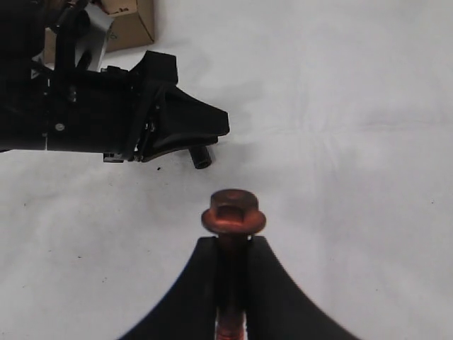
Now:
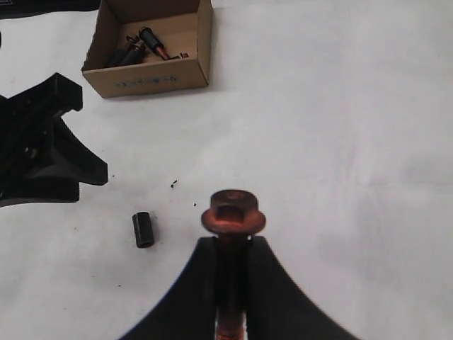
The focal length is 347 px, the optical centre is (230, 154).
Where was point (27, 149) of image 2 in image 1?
moved
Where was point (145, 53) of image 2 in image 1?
[84, 11]
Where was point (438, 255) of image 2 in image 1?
[390, 193]
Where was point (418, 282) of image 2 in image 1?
[372, 221]
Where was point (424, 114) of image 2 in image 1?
[373, 57]
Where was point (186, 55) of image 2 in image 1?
[126, 10]
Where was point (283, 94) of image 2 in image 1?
[233, 47]
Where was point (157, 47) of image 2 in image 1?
[95, 4]
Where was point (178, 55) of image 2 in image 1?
[118, 10]
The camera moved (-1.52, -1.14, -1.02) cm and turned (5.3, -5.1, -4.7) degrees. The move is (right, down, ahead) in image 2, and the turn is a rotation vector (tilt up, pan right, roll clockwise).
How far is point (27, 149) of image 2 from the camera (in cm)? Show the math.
Match in image 1: it moved, so can't triangulate
Estimated depth ≈ 22.3 cm
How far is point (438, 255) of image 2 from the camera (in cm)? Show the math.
Match in image 1: (390, 193)
Lens distortion: small
Without the rotation = (390, 193) rotated by (-5.3, 5.1, 4.7) degrees = (427, 244)
Disparity in x = 427 − 438 = -11 px
Pixels from centre = 427 − 230 = 197 px
Depth = (focal length × move right − pixels from centre × move ahead) ÷ disparity = (347 × (-1.52) − 197 × (-1.02)) ÷ (-11) = (-527.44 − (-200.94)) ÷ (-11) = -326.5 ÷ (-11) = 29.7 cm
